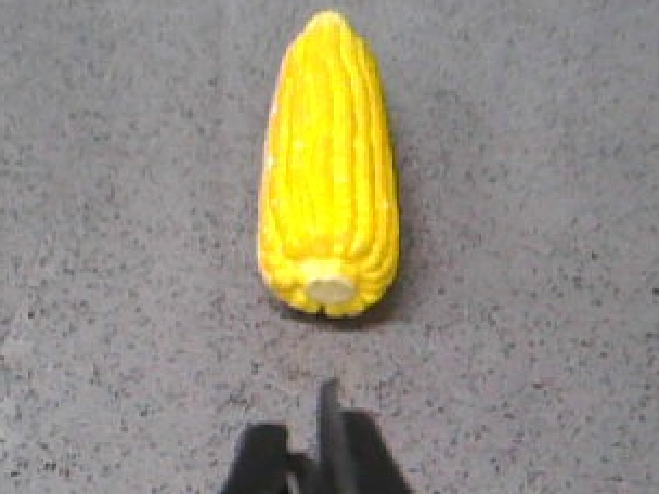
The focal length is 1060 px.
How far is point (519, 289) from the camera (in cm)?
40.8
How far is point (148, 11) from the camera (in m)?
0.544
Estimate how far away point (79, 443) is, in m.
0.344
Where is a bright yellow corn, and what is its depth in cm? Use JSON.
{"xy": [330, 217], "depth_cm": 36.8}
